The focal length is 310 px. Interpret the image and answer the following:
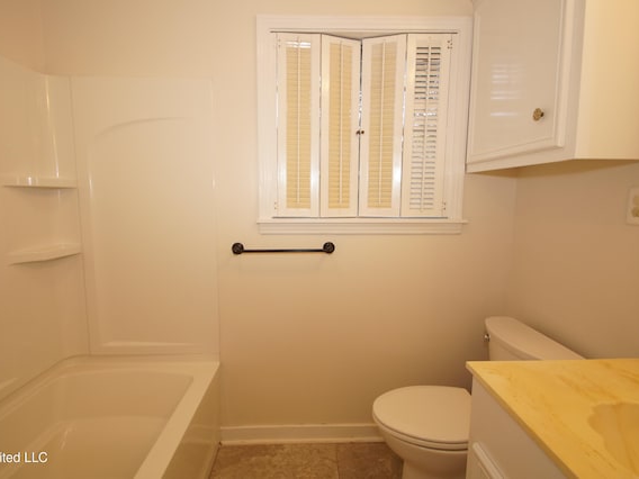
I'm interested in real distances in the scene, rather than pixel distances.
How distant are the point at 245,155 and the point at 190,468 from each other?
1387 millimetres

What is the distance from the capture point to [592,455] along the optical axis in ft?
1.94

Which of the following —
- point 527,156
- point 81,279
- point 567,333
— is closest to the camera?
point 527,156

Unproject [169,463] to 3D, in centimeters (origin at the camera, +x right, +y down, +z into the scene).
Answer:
(-50, 74, 101)

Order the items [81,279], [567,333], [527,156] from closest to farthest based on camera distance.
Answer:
[527,156]
[567,333]
[81,279]

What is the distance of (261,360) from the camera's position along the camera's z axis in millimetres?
1665

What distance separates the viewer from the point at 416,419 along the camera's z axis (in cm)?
124

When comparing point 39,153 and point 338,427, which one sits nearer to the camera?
point 39,153

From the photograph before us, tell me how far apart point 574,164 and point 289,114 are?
124cm

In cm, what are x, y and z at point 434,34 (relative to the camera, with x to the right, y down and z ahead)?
(56, -100, 152)

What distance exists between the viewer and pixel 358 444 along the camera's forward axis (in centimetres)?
170

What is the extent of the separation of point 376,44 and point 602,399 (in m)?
1.60

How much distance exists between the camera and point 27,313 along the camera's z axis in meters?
1.36

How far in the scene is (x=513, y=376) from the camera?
0.85 meters

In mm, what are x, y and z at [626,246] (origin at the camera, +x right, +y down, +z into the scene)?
(1030, 24, 1075)

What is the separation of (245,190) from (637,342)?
1623mm

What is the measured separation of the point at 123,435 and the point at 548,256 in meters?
2.16

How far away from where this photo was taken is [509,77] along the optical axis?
3.95 ft

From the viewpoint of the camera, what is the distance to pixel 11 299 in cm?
128

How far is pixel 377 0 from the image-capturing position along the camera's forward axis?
59.1 inches

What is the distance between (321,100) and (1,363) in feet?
5.94

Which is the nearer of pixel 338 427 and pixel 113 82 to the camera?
pixel 113 82

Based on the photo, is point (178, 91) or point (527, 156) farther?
point (178, 91)
